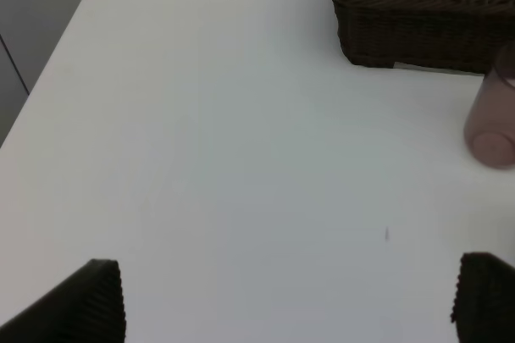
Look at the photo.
To grab the cup, do I steer left or right? Reply in plain English. The cup? right.
Estimate depth: the cup. Reply in plain English. Approximately 16.3 inches.
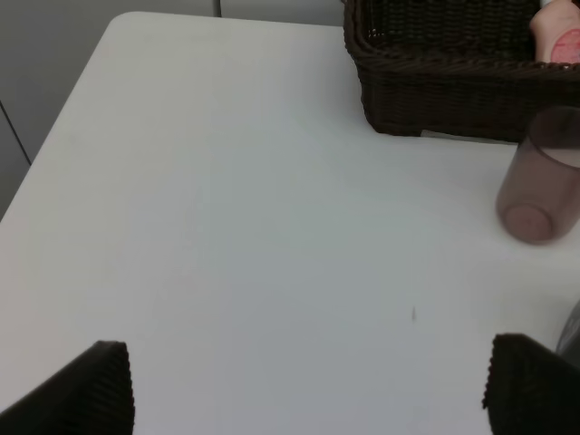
To grab the dark basket at pixel (453,72), do I steer left or right? Reply in plain English. The dark basket at pixel (453,72)? right.
Estimate depth: the cup at pixel (540,186). Reply in plain English. Approximately 16.1 inches.
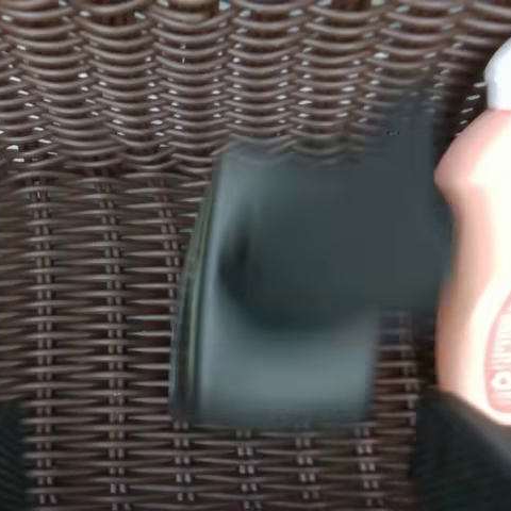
To grab the pink white-capped bottle at pixel (488,267), do I steer left or right? Reply in plain English. The pink white-capped bottle at pixel (488,267)? right.
Estimate depth: the pink white-capped bottle at pixel (488,267). Reply in plain English. Approximately 6.6 inches.
